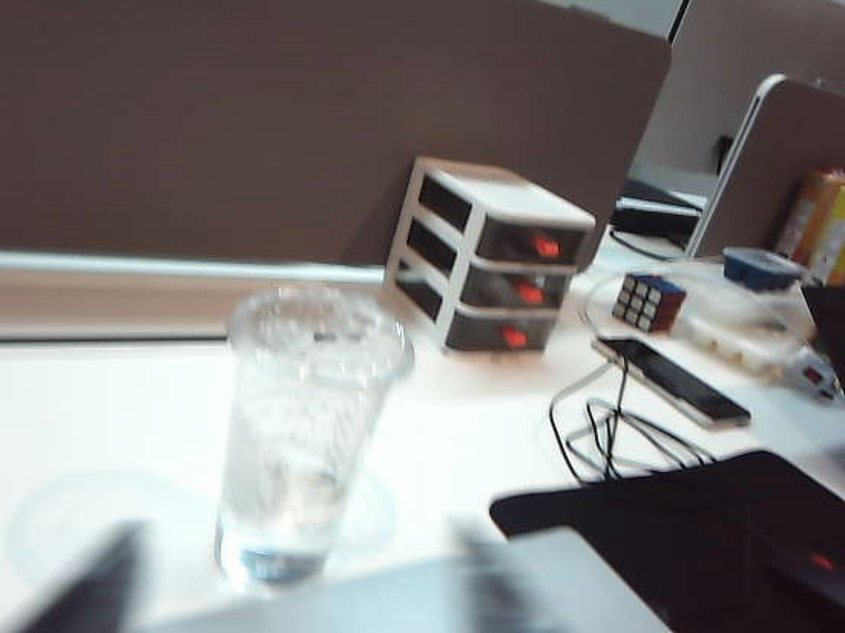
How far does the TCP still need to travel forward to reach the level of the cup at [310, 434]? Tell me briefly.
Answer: Looking down the gripper's axis, the fingertips are behind the cup at [310, 434] by 18.8 cm.
